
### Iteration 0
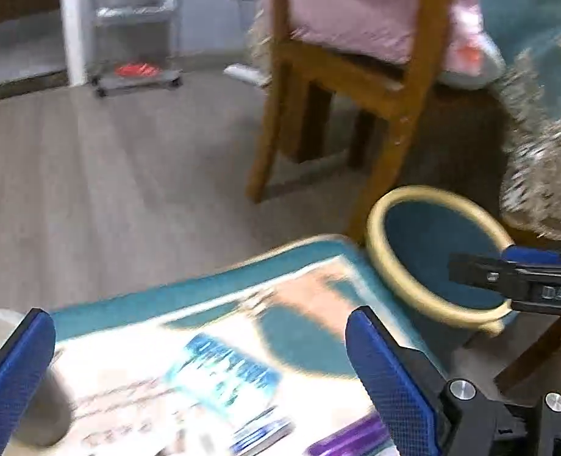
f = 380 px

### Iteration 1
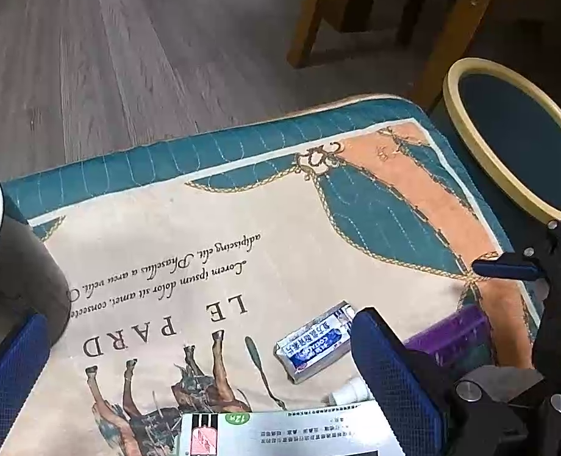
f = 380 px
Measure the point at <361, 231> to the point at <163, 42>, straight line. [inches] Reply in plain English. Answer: Straight-line distance, the point at <361, 231> to the point at <163, 42>: 27.8 inches.
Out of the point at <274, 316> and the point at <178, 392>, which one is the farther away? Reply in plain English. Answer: Measured from the camera, the farther of the point at <274, 316> and the point at <178, 392> is the point at <274, 316>.
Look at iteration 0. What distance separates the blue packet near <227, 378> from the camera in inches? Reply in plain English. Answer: From the lens, the blue packet near <227, 378> is about 13.6 inches away.
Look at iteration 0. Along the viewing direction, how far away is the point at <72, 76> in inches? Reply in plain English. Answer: Along the camera's viewing axis, the point at <72, 76> is 51.5 inches out.
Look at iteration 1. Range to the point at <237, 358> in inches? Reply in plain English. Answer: The estimated depth of the point at <237, 358> from the camera is 9.1 inches.
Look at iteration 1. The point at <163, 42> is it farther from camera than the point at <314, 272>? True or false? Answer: True
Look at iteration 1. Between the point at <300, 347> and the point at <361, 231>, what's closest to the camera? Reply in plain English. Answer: Of the point at <361, 231> and the point at <300, 347>, the one nearer the lens is the point at <300, 347>.
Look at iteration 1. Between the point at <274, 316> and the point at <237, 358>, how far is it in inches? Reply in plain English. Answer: The direct distance between the point at <237, 358> and the point at <274, 316> works out to 1.5 inches.
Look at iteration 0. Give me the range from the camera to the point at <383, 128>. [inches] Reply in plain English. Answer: The point at <383, 128> appears at a camera distance of 54.6 inches.
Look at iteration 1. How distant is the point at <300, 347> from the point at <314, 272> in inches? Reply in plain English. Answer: Measured point to point, the point at <314, 272> and the point at <300, 347> are 2.3 inches apart.
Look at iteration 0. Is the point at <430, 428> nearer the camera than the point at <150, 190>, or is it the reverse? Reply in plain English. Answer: Comparing the point at <430, 428> and the point at <150, 190>, the smaller distance from the camera belongs to the point at <430, 428>.
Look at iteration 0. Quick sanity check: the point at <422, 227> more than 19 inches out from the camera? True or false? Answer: True
